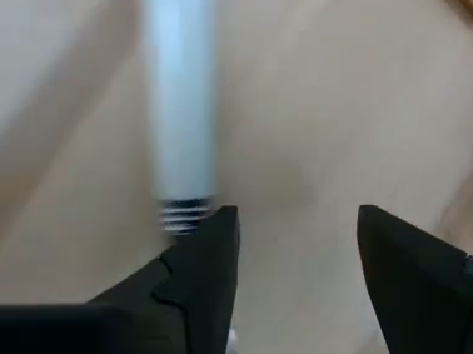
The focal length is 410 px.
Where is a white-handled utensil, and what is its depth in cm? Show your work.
Pixel: (177, 76)
Endpoints: (148, 81), (214, 81)
Apparent span = 214 - 148 = 66 px
True span: about 1.6 cm
Depth = focal length * true span / apparent span = 410 * 1.6 / 66 = 9.9 cm
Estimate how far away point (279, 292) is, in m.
0.117
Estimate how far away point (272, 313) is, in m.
0.117
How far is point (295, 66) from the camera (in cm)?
11.2
